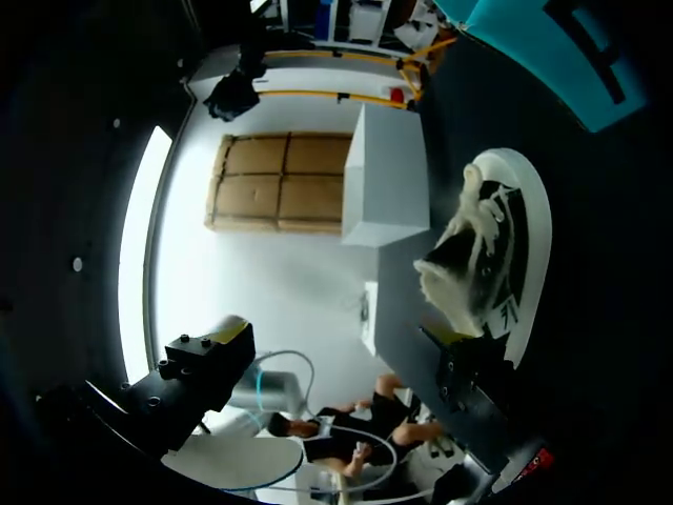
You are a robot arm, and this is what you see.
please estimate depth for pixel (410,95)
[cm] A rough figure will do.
It's about 182 cm away.

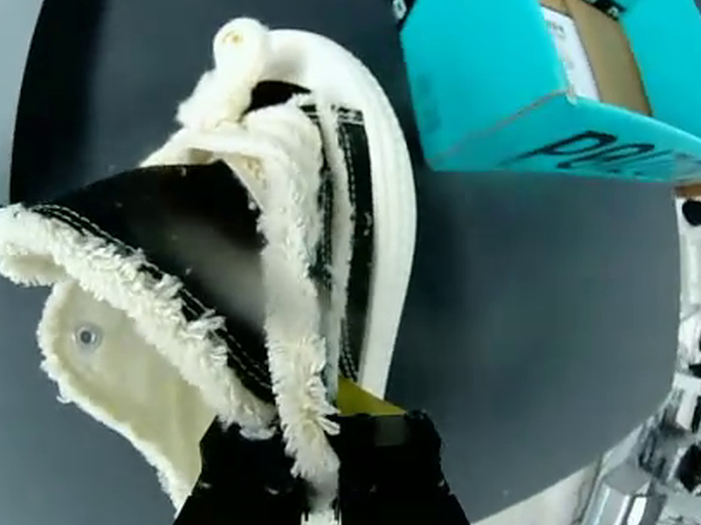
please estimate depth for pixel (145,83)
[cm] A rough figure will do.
It's about 23 cm away.

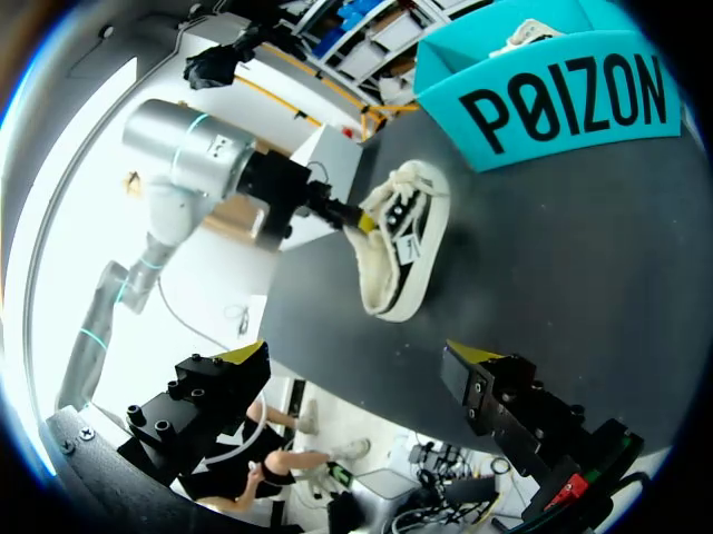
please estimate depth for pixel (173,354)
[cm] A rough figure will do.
It's about 114 cm away.

